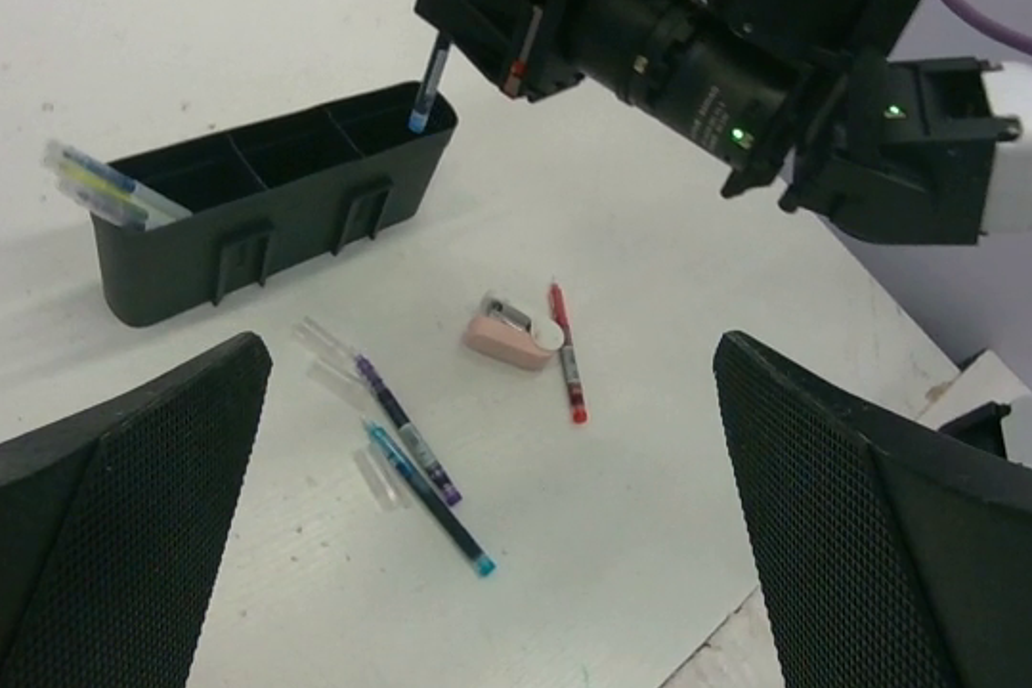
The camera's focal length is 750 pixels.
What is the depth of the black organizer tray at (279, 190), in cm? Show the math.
Physical size ≈ 22.7 cm
Edge pixels: (98, 253), (442, 150)
Size in pixels = √((442 − 98)² + (253 − 150)²) = 359 px
Depth = focal length × physical size ÷ size in pixels = 750 × 22.7 ÷ 359 = 47.4 cm
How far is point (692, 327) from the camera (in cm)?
62.8
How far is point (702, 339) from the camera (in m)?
0.625
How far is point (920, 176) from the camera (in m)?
0.303
